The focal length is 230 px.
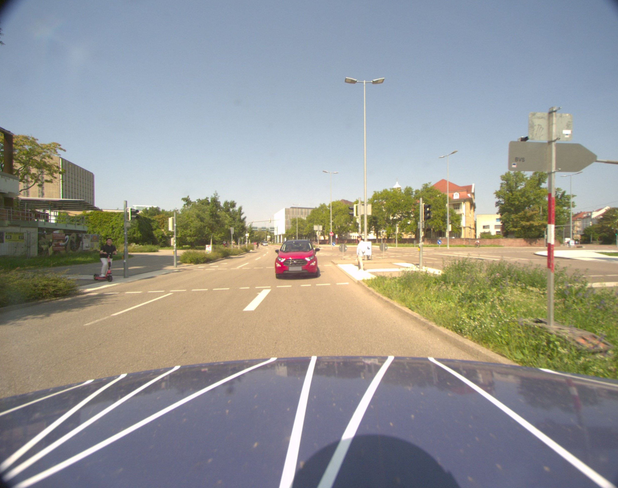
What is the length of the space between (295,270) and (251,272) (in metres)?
4.62

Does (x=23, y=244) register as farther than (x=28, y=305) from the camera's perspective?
Yes

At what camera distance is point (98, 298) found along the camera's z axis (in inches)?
295

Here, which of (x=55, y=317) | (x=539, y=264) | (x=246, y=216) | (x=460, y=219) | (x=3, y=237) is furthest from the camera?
(x=460, y=219)

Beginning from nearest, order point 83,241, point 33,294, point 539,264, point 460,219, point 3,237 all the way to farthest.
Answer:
point 33,294, point 539,264, point 3,237, point 83,241, point 460,219

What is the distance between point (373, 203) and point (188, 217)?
2241 inches

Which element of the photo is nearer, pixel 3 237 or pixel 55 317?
pixel 55 317

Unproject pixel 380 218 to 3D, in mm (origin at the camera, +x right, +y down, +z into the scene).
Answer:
(18758, -6761, 58850)

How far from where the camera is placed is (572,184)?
2703 millimetres

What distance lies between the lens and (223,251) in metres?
23.3

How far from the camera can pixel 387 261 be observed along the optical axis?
15.1 metres

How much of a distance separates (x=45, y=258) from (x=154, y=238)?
2757 centimetres

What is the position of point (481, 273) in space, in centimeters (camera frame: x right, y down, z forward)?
(579, 98, 748)

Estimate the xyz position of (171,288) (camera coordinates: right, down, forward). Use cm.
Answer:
(-515, 169, 874)

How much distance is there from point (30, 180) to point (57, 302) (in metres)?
44.8

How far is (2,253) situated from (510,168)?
24.8 metres

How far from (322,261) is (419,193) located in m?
61.0

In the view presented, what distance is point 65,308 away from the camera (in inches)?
253

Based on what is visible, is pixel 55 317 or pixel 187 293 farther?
pixel 187 293

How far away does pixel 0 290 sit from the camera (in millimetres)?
5655

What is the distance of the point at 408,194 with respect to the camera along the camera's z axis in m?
71.3

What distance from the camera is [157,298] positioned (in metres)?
7.26

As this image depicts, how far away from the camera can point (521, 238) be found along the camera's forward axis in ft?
195
